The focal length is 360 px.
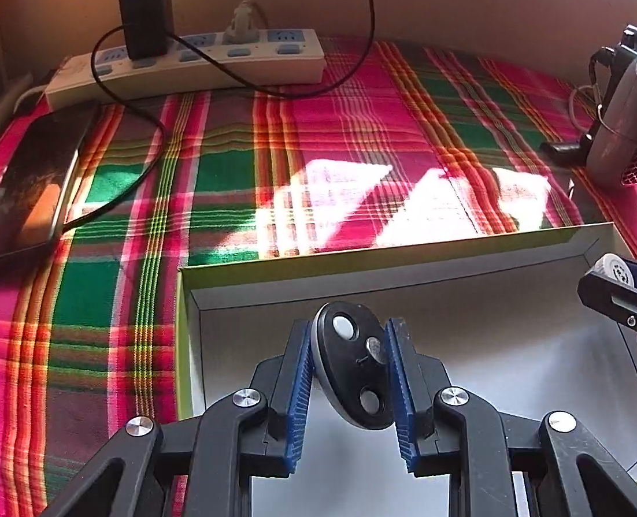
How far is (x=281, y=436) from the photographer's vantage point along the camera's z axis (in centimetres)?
7.2

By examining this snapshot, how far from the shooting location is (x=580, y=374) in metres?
0.148

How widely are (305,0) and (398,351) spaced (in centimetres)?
37.6

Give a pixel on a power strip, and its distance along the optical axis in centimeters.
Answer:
[186, 63], 24.4 centimeters

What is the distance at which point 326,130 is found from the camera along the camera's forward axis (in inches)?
9.42

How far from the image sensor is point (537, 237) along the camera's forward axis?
0.158 m

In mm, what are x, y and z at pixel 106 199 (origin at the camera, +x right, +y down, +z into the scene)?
(-131, -34, 189)

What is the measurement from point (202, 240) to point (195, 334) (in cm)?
5.7

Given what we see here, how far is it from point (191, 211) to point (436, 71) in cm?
29.5

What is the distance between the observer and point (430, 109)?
27.4cm

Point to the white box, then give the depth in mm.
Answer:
(533, 360), 152 mm

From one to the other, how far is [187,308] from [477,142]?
0.803 feet

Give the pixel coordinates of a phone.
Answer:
[39, 187]

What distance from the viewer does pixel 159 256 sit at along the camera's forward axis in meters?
0.171

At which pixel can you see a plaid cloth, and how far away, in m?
(290,152), 0.221 m

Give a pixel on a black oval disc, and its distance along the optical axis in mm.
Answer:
(355, 369), 108 mm

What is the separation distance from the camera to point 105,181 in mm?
197

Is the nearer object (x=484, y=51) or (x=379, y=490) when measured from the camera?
(x=379, y=490)

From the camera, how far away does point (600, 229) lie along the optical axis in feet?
0.545

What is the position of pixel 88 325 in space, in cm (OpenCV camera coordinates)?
(-11.3, 3.4, 14.6)

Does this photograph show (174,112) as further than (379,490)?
Yes

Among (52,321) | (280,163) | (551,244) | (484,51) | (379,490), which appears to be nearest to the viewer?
(379,490)
